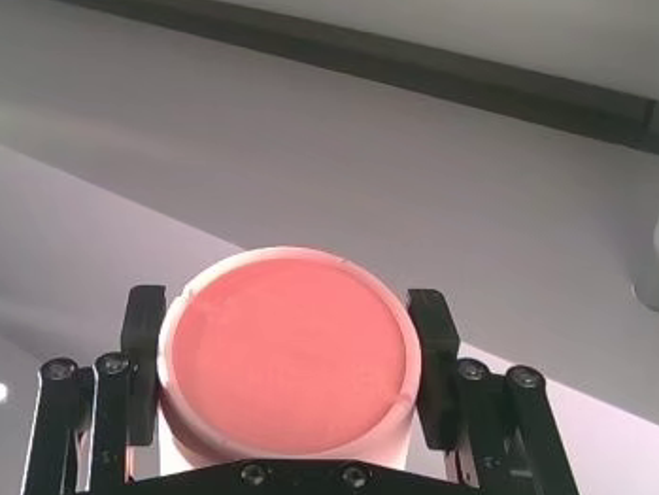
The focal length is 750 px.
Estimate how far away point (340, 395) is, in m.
0.149
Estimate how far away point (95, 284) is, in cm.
104.0
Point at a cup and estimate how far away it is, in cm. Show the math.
Location: (286, 361)
Opposite edges: (159, 357), (420, 357)
Size in pixels = 420 − 159 = 261 px
Real size ≈ 5.4 cm
Distance from the camera = focal length × real size ÷ size in pixels = 750 × 5.4 ÷ 261 = 15.5 cm
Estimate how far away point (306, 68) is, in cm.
105.3
